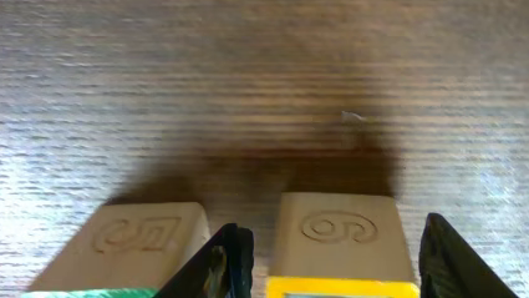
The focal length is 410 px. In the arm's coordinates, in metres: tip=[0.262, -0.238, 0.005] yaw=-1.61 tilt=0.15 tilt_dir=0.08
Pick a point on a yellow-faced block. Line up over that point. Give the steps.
Yellow-faced block: at (337, 249)
Going straight down, the gripper lands at: (317, 245)
Offset right in the image ≈ 0.004 m
Offset up in the image ≈ 0.008 m
Image right, in the arm's axes = (cos(yaw), sin(yaw)) = (cos(-1.61), sin(-1.61)) = (-0.039, -0.999)
Image up, in the arm's axes = (-sin(yaw), cos(yaw)) = (0.999, -0.039)
Move = offset right · image right + offset up · image up = 0.004 · (-0.039, -0.999) + 0.008 · (0.999, -0.039) = (0.008, -0.004) m
New position = tip + move = (0.262, -0.238) + (0.008, -0.004) = (0.270, -0.242) m
Length of the move = √(0.008² + (-0.004)²) = 0.009 m
Lined up before the move (within 0.02 m)? 0.009 < 0.02, so yes
